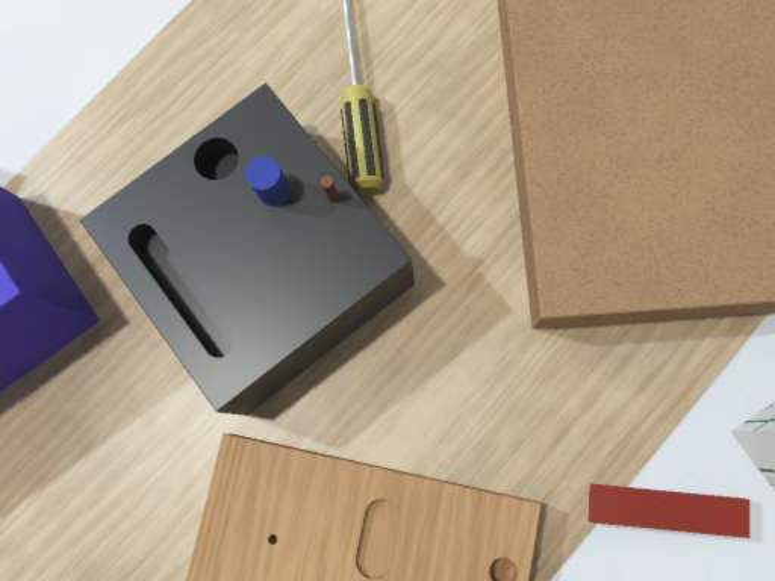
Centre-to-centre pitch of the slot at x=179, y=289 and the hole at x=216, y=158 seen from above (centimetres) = 6.3 cm
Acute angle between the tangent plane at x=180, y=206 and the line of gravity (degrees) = 90°
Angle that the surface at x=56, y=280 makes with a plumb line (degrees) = 0°
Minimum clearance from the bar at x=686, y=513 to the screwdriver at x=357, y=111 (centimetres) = 17.8 cm
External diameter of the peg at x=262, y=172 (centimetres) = 1.5 cm
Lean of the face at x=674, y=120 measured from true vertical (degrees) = 90°
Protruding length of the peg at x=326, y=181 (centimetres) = 2.0 cm
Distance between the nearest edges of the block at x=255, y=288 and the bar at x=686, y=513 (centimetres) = 12.8 cm
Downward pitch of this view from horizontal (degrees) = 78°
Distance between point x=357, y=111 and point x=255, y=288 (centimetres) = 11.4 cm
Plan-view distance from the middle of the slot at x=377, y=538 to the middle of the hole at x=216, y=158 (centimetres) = 18.6 cm
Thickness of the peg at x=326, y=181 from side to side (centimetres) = 0.5 cm
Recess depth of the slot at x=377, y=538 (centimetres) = 0.4 cm
